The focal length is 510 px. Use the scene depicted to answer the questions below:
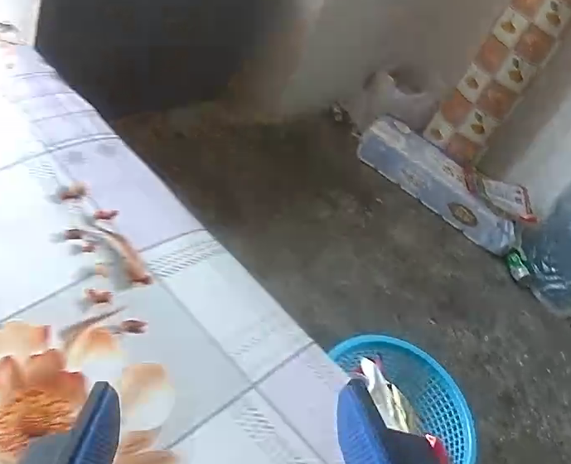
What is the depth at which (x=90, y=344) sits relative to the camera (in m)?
0.223

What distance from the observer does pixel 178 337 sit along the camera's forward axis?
0.803 feet

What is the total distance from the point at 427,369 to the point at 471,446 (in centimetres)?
13.0

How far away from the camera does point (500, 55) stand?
1259mm

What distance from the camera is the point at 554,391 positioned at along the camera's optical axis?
43.12 inches

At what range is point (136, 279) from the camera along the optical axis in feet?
0.848

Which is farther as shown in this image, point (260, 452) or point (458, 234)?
point (458, 234)

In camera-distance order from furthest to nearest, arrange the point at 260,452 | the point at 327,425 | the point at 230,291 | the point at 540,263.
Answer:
the point at 540,263, the point at 230,291, the point at 327,425, the point at 260,452

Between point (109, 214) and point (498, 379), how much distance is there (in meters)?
1.014

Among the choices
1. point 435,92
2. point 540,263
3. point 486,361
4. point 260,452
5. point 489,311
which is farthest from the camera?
point 435,92

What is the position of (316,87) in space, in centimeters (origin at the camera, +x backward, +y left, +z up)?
(-141.7, -9.5, 41.3)

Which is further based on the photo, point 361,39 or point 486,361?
point 361,39

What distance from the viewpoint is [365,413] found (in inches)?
4.03

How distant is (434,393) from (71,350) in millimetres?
594

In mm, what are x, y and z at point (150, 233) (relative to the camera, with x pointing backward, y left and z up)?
(-285, 77, 0)

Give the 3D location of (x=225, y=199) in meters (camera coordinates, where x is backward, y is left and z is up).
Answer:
(-1.081, 0.128, 0.070)

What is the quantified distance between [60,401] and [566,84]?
159.3 cm

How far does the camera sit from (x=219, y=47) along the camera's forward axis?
3.881ft

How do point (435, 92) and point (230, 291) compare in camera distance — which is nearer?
point (230, 291)

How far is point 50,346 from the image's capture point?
0.214 m

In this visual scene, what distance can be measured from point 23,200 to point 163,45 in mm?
880

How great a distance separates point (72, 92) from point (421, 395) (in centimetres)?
61.1

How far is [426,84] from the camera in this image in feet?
5.421
